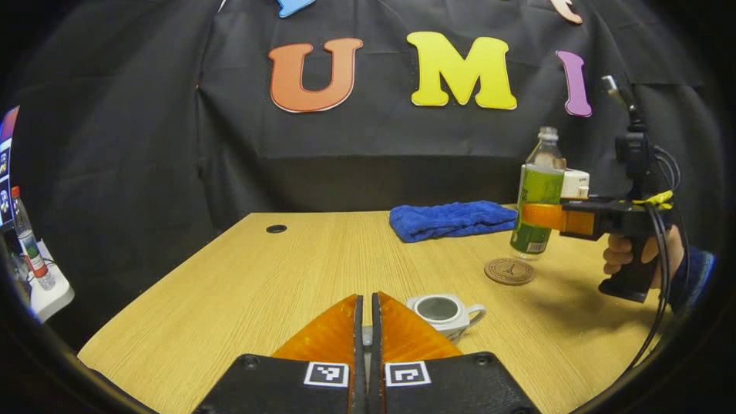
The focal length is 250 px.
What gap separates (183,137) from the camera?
58.3 cm

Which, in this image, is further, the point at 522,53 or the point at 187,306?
the point at 522,53

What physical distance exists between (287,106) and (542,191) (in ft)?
2.209

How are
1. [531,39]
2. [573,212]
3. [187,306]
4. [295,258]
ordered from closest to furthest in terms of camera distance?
1. [573,212]
2. [187,306]
3. [295,258]
4. [531,39]

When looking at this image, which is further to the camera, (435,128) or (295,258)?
(435,128)

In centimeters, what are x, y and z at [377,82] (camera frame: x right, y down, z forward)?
(2.7, -39.5, 61.2)

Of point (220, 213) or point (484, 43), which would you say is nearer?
point (484, 43)

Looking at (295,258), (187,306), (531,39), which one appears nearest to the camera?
(187,306)

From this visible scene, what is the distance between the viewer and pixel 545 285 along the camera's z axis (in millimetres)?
296

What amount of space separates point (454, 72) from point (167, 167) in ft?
2.971

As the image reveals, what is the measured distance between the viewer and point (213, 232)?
721 millimetres

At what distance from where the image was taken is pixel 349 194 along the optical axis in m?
0.691

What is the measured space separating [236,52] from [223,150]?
0.396 metres

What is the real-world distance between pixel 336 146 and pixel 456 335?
0.589m

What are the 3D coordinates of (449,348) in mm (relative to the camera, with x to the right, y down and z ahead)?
(35, 69, 85)

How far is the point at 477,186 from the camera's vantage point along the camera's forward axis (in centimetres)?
66.0

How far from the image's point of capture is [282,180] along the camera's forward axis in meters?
0.690

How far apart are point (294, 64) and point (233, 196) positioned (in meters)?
0.517

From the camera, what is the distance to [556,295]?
0.871ft

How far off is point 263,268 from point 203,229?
1.548 feet

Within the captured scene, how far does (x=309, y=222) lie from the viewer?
62.0cm

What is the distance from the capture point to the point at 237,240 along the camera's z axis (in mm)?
492

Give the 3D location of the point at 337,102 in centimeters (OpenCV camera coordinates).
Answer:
(-8.6, -33.3, 63.1)
